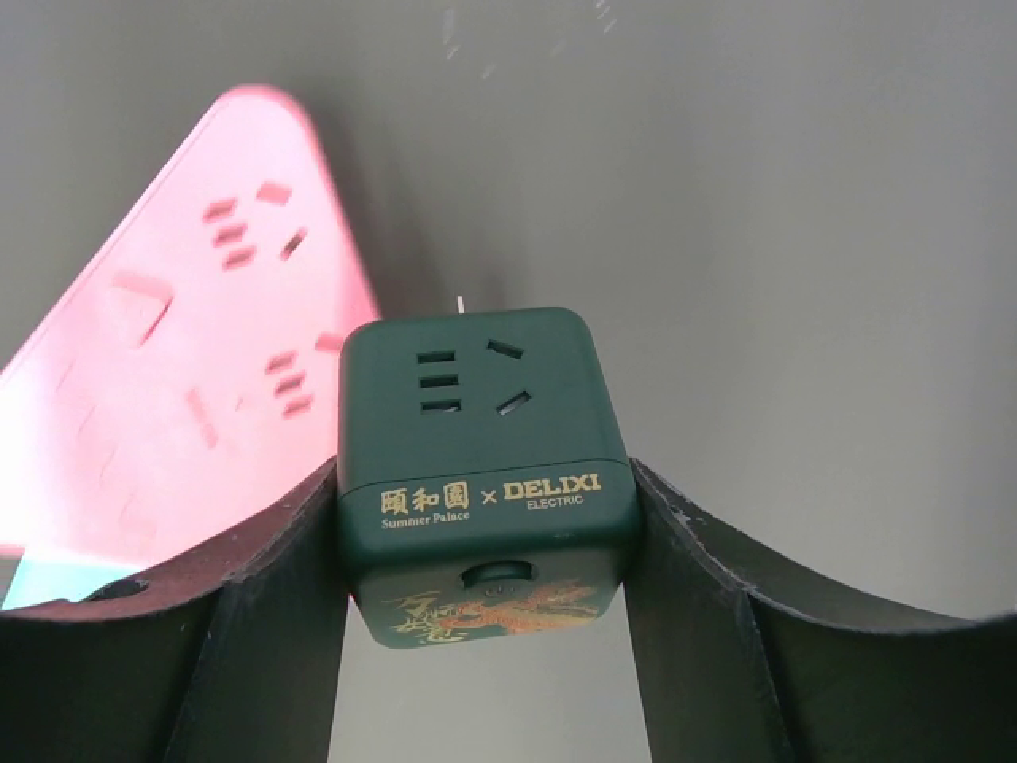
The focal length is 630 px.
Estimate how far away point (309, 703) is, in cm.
10.3
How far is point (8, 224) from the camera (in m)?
0.180
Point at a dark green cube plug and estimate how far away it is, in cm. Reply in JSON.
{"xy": [488, 509], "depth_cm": 11.0}
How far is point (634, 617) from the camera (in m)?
0.127
